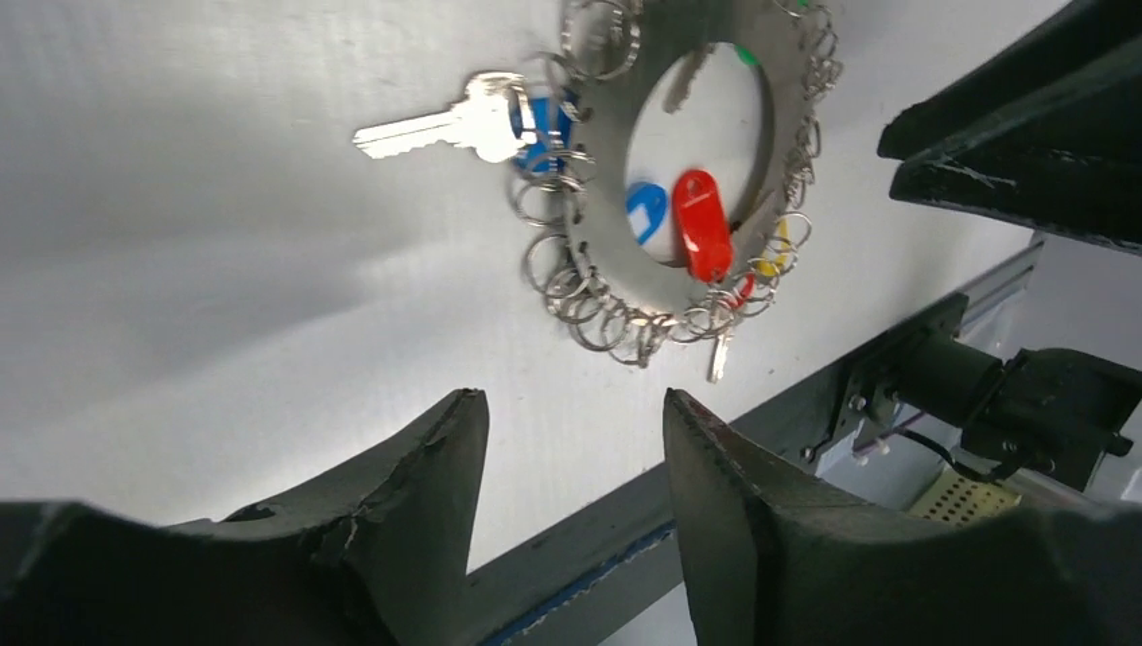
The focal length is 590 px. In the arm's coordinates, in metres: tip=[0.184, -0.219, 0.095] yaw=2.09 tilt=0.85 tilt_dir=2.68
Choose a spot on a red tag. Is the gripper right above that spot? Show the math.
Red tag: pixel (699, 216)
Spot straight below the gripper: (436, 321)
Offset right in the picture ≈ 0.119 m
Offset up in the picture ≈ 0.017 m
Picture right, in the arm's axes = (cos(yaw), sin(yaw)) = (cos(2.09), sin(2.09)) = (-0.496, 0.868)
Picture up, in the arm's axes = (-sin(yaw), cos(yaw)) = (-0.868, -0.496)
Move = offset right × picture right + offset up × picture up = 0.119 × (-0.496, 0.868) + 0.017 × (-0.868, -0.496) = (-0.074, 0.095) m
New position = tip + move = (0.184, -0.219) + (-0.074, 0.095) = (0.110, -0.124) m
Distance to move = √((-0.074)² + 0.095²) = 0.120 m
Lined up (within 0.02 m)? 0.120 ≥ 0.02, so no
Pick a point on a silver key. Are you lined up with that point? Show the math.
Silver key: pixel (695, 59)
Spot straight below the gripper: (436, 321)
Offset right in the picture ≈ 0.114 m
Offset up in the picture ≈ 0.079 m
Picture right, in the arm's axes = (cos(yaw), sin(yaw)) = (cos(2.09), sin(2.09)) = (-0.496, 0.868)
Picture up, in the arm's axes = (-sin(yaw), cos(yaw)) = (-0.868, -0.496)
Move = offset right × picture right + offset up × picture up = 0.114 × (-0.496, 0.868) + 0.079 × (-0.868, -0.496) = (-0.125, 0.060) m
New position = tip + move = (0.184, -0.219) + (-0.125, 0.060) = (0.059, -0.159) m
Distance to move = √((-0.125)² + 0.060²) = 0.139 m
Lined up (within 0.02 m)? 0.139 ≥ 0.02, so no
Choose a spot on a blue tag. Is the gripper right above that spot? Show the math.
Blue tag: pixel (648, 202)
Spot straight below the gripper: (436, 321)
Offset right in the picture ≈ 0.092 m
Offset up in the picture ≈ 0.027 m
Picture right, in the arm's axes = (cos(yaw), sin(yaw)) = (cos(2.09), sin(2.09)) = (-0.496, 0.868)
Picture up, in the arm's axes = (-sin(yaw), cos(yaw)) = (-0.868, -0.496)
Move = offset right × picture right + offset up × picture up = 0.092 × (-0.496, 0.868) + 0.027 × (-0.868, -0.496) = (-0.069, 0.066) m
New position = tip + move = (0.184, -0.219) + (-0.069, 0.066) = (0.115, -0.153) m
Distance to move = √((-0.069)² + 0.066²) = 0.095 m
Lined up (within 0.02 m)? 0.095 ≥ 0.02, so no
